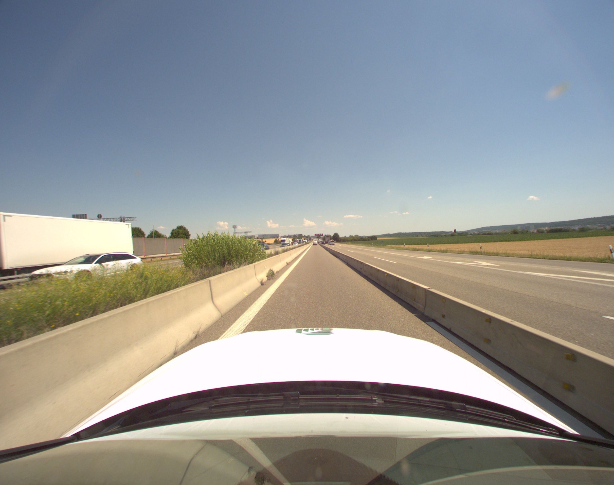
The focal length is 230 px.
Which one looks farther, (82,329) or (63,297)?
(63,297)

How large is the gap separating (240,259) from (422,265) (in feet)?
36.9

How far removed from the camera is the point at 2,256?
10.5m

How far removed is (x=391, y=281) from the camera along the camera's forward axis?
22.6ft

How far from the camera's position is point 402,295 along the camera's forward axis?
591 cm

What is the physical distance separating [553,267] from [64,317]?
18388 mm

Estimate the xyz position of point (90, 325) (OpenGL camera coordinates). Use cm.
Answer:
(-217, -82, -226)

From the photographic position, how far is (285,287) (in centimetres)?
801

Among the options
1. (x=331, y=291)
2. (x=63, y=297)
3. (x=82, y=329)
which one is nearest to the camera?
(x=82, y=329)

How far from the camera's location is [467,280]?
28.7 feet

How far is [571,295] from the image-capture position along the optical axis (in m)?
6.26

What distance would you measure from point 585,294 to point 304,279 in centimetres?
841

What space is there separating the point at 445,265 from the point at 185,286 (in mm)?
14630

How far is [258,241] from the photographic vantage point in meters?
10.8

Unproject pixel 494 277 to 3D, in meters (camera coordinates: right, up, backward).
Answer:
(7.48, -1.46, -9.40)

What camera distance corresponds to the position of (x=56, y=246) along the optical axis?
12.5 meters

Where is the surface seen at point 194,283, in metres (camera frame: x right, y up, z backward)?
(-2.20, -0.79, -4.32)

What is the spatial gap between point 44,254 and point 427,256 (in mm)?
27774

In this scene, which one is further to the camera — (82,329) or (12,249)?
(12,249)

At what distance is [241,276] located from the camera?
22.1ft

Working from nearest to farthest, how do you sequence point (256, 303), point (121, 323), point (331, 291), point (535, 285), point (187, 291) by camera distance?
1. point (121, 323)
2. point (187, 291)
3. point (256, 303)
4. point (331, 291)
5. point (535, 285)

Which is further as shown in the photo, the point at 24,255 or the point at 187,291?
the point at 24,255

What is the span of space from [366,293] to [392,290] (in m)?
0.77
